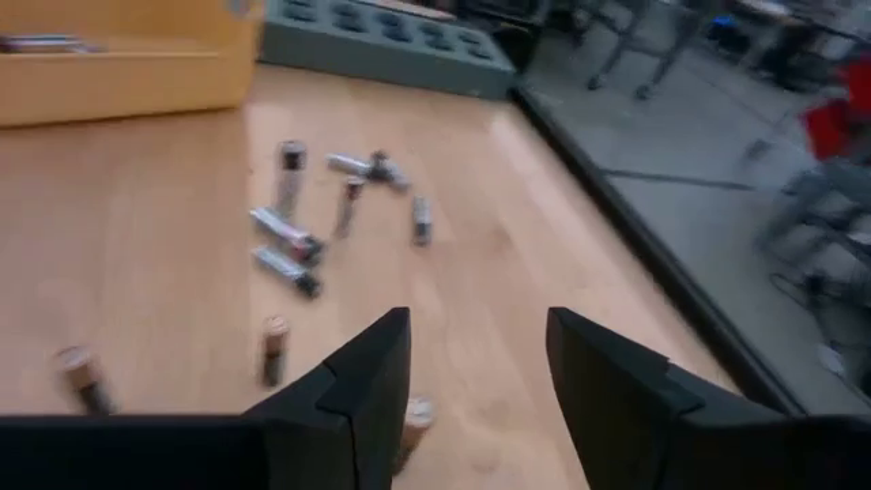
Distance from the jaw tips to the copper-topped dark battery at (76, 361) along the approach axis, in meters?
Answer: 0.029 metres
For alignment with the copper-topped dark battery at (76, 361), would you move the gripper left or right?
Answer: left
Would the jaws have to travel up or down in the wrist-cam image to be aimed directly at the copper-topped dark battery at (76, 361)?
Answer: down
